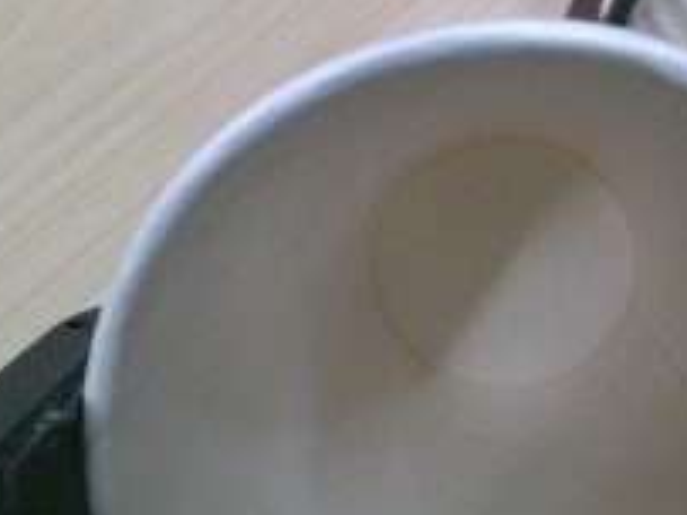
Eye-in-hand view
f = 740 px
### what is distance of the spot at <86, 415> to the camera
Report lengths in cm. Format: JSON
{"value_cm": 7.4}

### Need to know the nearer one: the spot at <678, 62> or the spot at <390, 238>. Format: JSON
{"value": "spot at <678, 62>"}

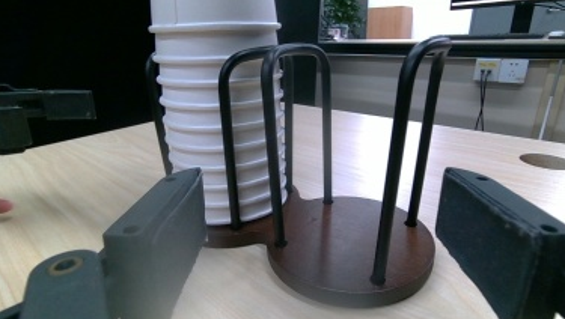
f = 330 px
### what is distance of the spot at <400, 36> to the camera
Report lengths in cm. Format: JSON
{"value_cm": 164.0}

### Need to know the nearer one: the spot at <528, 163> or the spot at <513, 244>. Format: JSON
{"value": "spot at <513, 244>"}

